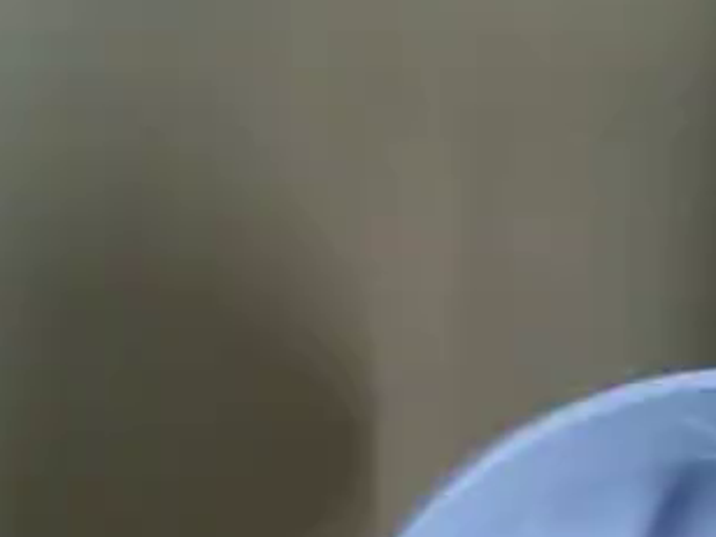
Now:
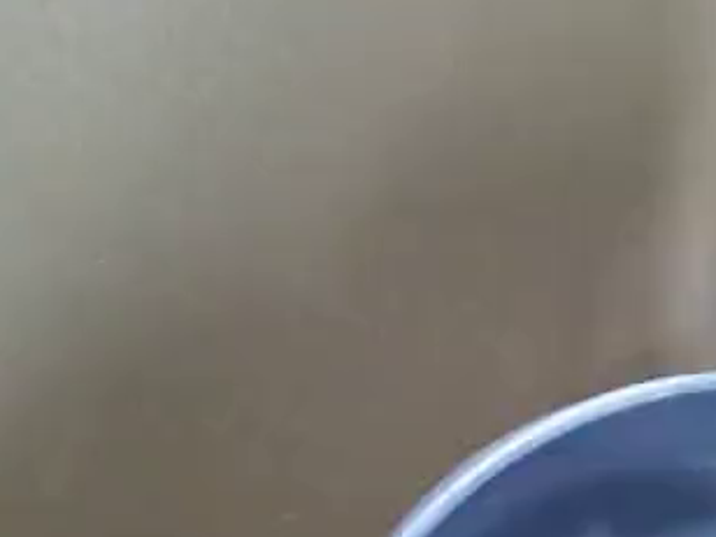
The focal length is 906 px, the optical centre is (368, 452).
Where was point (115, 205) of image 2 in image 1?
[578, 308]
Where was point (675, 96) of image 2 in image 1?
out of view
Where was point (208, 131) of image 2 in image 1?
[633, 253]
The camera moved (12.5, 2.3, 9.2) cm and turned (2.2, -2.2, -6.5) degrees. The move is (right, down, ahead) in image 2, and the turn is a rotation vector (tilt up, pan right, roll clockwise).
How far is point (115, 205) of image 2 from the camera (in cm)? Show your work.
Match in image 1: (578, 308)
Lens distortion: small
Corrected for the turn = (578, 308) rotated by (-2.2, 2.2, 6.5) degrees = (627, 369)
Shift in x = 627 - 115 = 512 px
Pixels from centre = 627 - 368 = 259 px
Depth = (focal length × move right - pixels from centre × move ahead) / shift = (906 × 12.5 - 259 × 9.2) / 512 = (11325 - 2382.8) / 512 = 8942.2 / 512 = 17.5 cm
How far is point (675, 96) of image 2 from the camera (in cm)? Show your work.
Match in image 1: out of view, so can't triangulate
Estimated depth ≈ 18.3 cm
